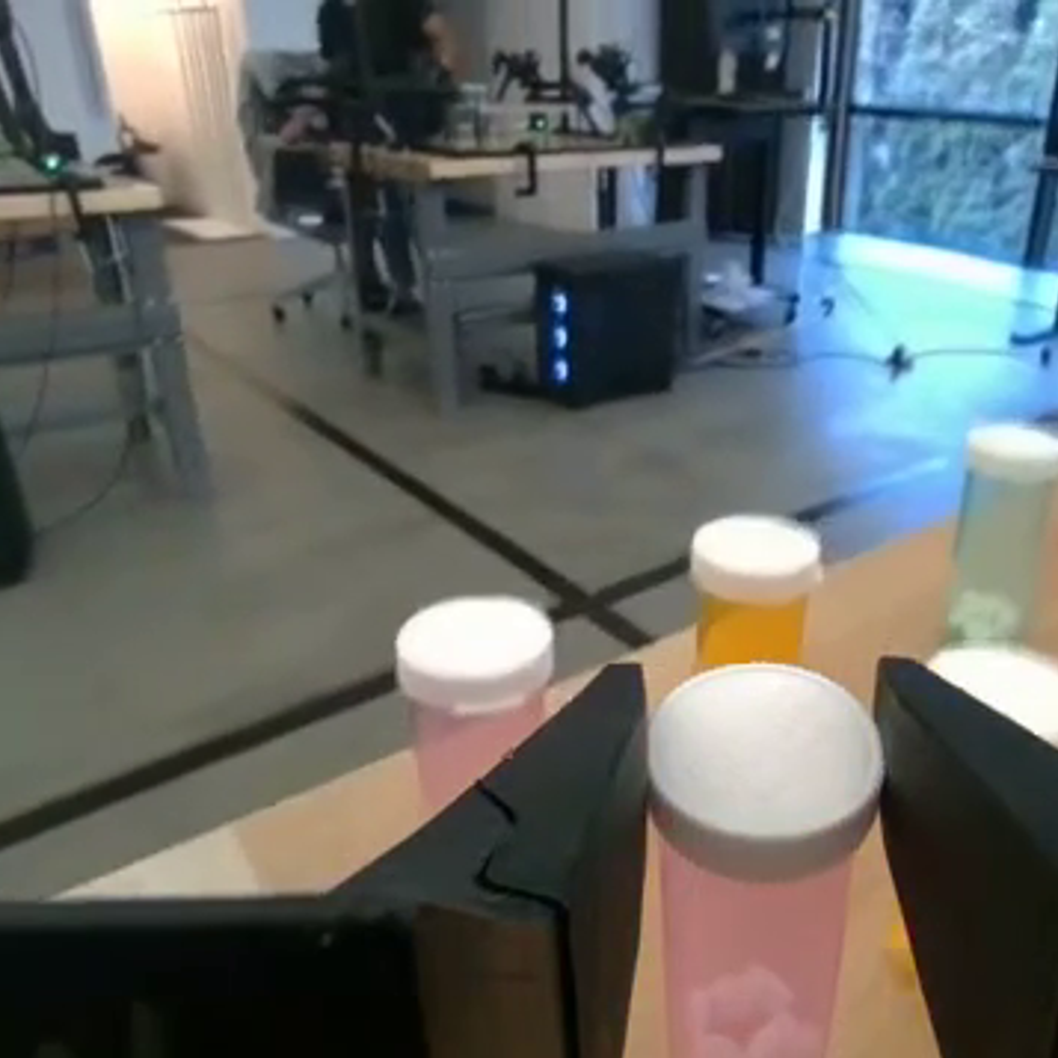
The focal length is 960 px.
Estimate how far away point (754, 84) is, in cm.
393.0
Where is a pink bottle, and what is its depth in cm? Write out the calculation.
Location: (481, 638)
Edges: (413, 711), (547, 683)
Size in pixels = √((547 − 413)² + (711 − 683)²) = 137 px
Actual size ≈ 2.3 cm
Depth = focal length × actual size / size in pixels = 960 × 2.3 / 137 = 16.1 cm
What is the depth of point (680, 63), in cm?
364.5
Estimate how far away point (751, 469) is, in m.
2.866
